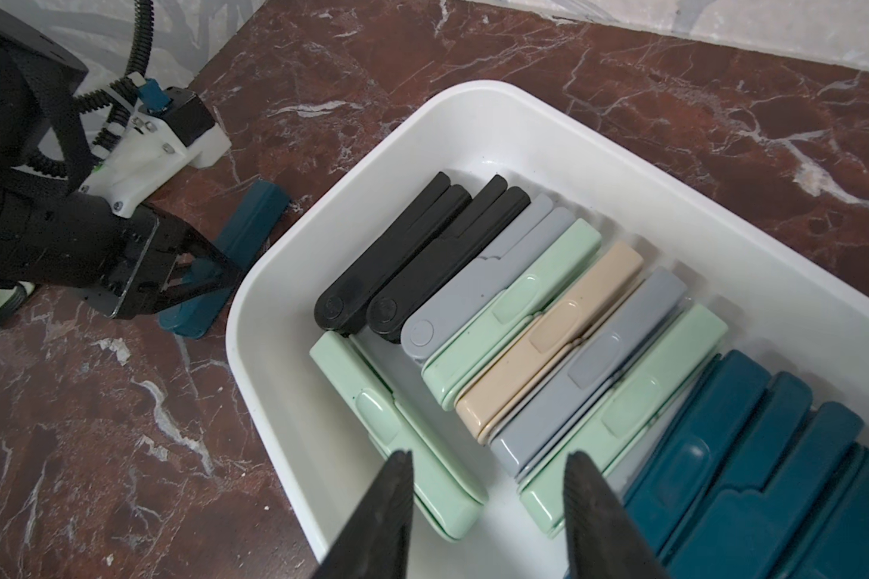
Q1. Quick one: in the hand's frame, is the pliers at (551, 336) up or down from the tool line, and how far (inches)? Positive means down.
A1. 2.7

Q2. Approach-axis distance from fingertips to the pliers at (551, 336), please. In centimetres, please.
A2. 12.7

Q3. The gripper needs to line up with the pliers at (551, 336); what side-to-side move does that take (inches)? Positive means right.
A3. 1.5

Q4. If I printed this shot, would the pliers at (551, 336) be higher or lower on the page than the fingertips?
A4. higher

